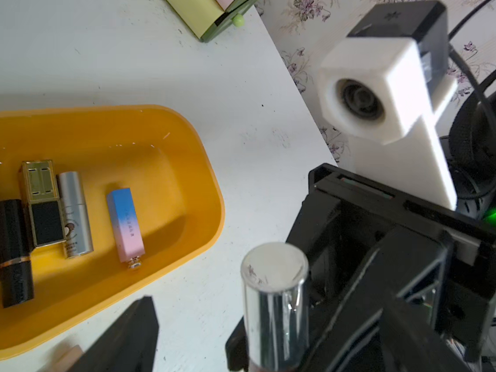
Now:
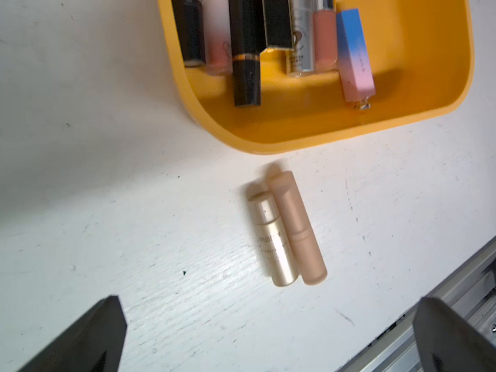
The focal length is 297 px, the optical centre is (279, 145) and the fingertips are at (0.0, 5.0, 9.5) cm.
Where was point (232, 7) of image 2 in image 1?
out of view
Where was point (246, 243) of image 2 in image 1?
out of view
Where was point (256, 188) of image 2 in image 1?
out of view
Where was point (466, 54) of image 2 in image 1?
[217, 200]
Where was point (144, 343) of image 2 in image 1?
out of view
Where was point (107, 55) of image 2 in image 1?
out of view
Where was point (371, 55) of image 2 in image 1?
[143, 219]
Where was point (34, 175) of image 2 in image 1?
out of view
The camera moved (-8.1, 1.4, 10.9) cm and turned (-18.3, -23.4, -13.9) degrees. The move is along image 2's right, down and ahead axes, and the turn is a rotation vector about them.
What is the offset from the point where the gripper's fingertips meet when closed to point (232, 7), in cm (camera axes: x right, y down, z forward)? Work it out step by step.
Match in image 1: out of view, so can't triangulate
Estimated depth ≈ 20.2 cm
Right of the camera ≈ -3.2 cm
Down from the camera ≈ -8.8 cm
Offset = (right, down, depth) − fingertips = (-3.2, -8.8, 20.2) − (0.0, 5.0, 9.5) = (-3.2, -13.8, 10.7) cm
Between the fingers? no
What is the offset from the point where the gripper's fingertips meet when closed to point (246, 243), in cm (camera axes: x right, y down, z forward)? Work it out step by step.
Match in image 1: out of view, so can't triangulate
Estimated depth ≈ 22.1 cm
Right of the camera ≈ -2.5 cm
Down from the camera ≈ 6.8 cm
Offset = (right, down, depth) − fingertips = (-2.5, 6.8, 22.1) − (0.0, 5.0, 9.5) = (-2.5, 1.8, 12.6) cm
Between the fingers? no
